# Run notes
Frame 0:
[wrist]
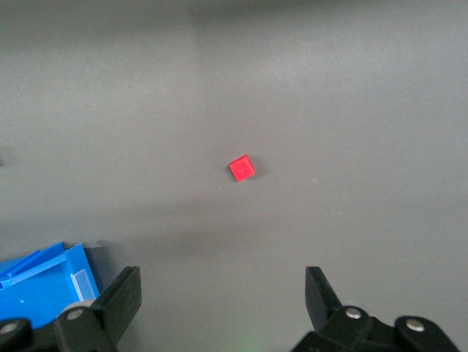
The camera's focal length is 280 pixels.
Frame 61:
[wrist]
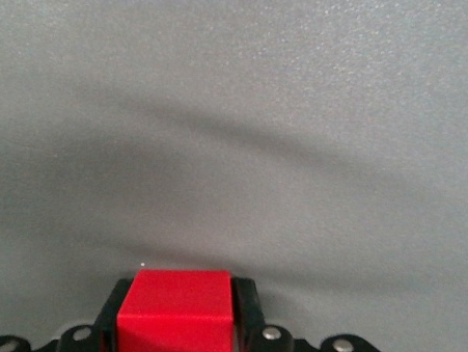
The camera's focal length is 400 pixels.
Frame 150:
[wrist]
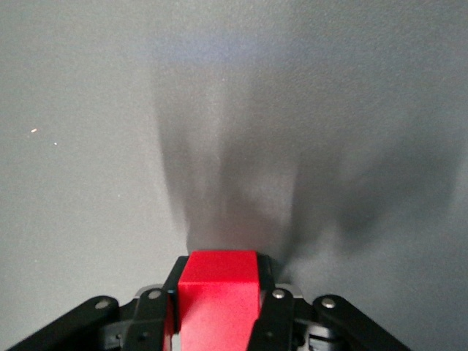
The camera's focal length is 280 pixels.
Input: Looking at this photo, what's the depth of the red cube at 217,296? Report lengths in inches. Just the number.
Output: 4.8
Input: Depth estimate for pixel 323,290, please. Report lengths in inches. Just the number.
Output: 6.1
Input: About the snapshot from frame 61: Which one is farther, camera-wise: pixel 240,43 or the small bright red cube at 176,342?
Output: pixel 240,43
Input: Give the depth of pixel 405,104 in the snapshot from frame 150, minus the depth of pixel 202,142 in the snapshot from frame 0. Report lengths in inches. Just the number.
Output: -17.4
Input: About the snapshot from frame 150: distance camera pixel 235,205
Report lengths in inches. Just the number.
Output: 5.7
